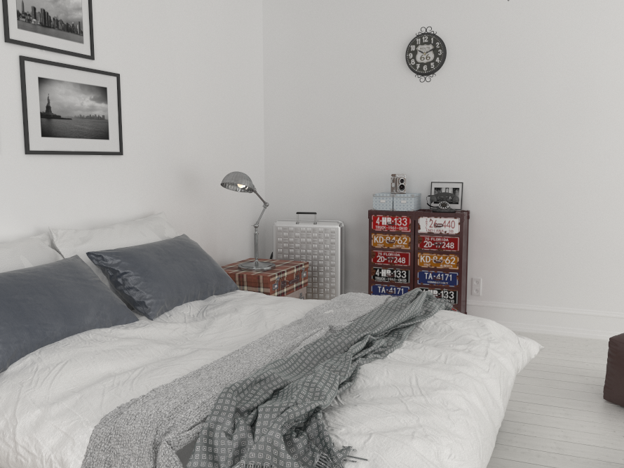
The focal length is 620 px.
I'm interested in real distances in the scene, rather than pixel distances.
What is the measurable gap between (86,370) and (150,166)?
6.60ft

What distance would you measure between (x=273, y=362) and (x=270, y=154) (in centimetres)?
352

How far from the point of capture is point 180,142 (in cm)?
440

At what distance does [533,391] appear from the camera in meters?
3.56

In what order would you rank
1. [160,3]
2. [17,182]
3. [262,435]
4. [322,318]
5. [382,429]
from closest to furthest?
1. [262,435]
2. [382,429]
3. [322,318]
4. [17,182]
5. [160,3]

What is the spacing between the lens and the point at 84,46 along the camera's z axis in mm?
3525

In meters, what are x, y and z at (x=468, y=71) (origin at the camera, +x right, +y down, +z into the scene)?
(1.21, -1.25, 4.78)

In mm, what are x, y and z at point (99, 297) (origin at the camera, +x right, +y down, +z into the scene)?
(-951, 283, 2812)

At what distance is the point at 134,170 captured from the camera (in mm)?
3965

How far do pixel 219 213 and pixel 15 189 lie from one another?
6.27 ft

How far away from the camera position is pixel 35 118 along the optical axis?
323 centimetres

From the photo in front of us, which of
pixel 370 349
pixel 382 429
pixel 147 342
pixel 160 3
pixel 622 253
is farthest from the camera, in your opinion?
pixel 622 253

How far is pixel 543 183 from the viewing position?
4.65 metres

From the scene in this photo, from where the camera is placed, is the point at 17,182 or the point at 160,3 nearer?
the point at 17,182

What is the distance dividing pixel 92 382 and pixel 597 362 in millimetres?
3228

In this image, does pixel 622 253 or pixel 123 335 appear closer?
pixel 123 335

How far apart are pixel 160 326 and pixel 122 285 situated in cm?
39

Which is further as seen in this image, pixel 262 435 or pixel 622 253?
pixel 622 253

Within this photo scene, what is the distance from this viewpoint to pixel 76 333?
264 centimetres

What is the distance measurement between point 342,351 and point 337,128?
3.09 m

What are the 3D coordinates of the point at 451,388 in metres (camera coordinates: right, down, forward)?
(0.51, 0.56, 2.24)

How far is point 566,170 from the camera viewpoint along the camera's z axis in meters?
4.57

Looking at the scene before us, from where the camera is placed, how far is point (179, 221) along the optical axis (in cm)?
443
